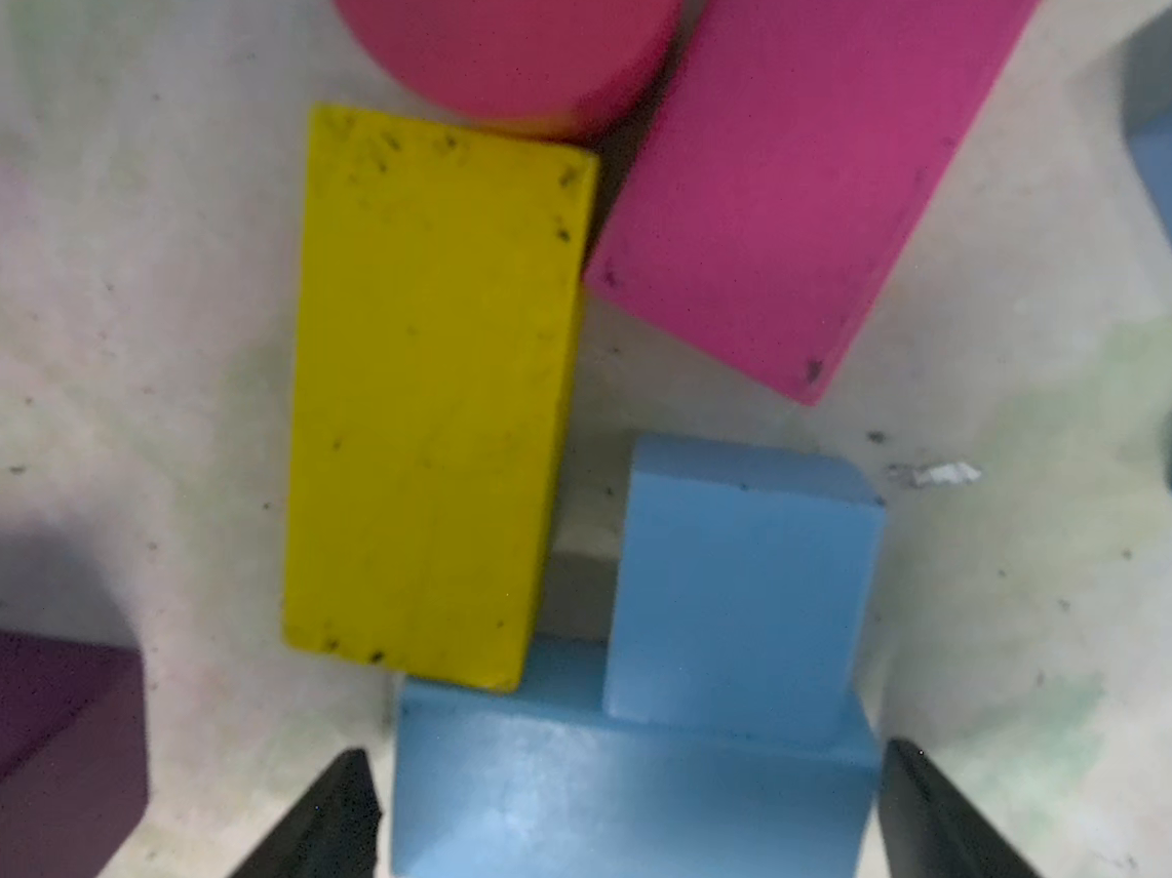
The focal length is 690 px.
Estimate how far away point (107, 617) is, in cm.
10.2
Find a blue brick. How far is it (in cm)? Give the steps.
Location: (564, 805)
Edge pixels: (397, 747), (865, 821)
Size in pixels = sqrt((865 - 397)^2 + (821 - 747)^2) = 474 px
True size: about 5.8 cm
Distance = focal length * true size / size in pixels = 690 * 5.8 / 474 = 8.4 cm
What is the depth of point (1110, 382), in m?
0.087
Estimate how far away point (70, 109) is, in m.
0.086
